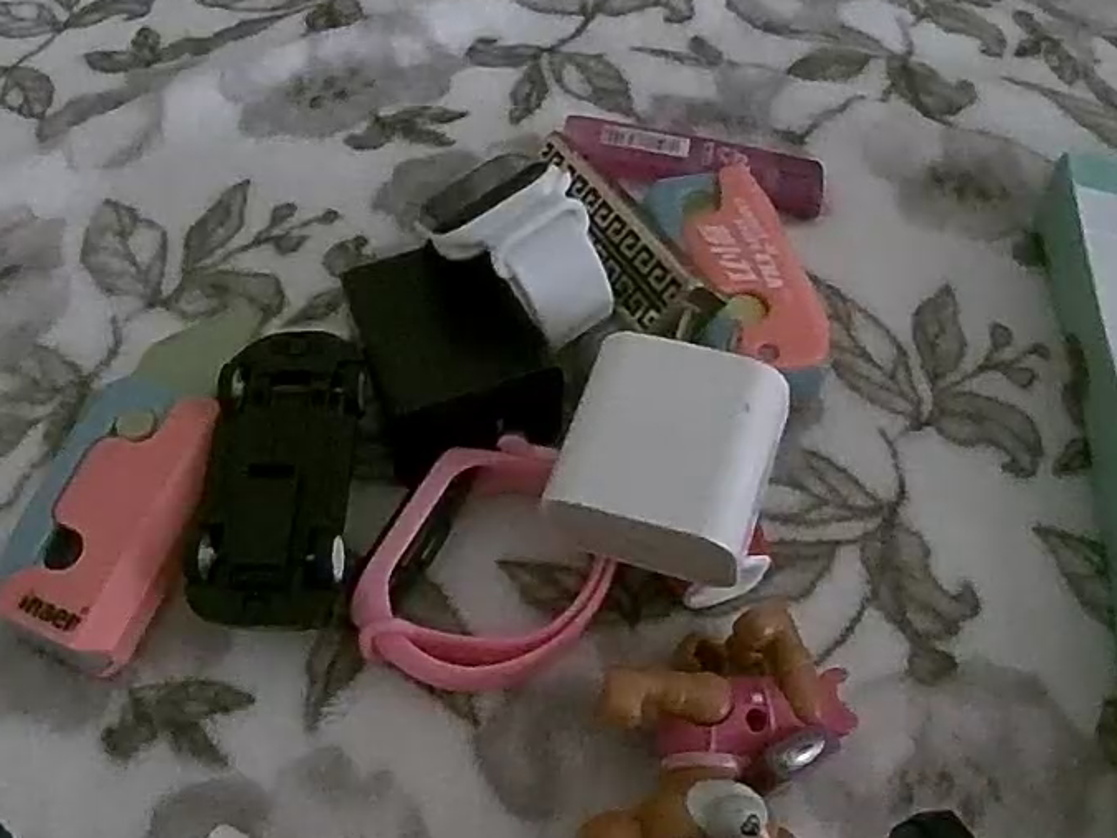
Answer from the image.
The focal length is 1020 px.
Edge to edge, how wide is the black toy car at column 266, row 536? 3.4 cm
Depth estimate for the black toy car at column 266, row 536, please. 21.8 cm
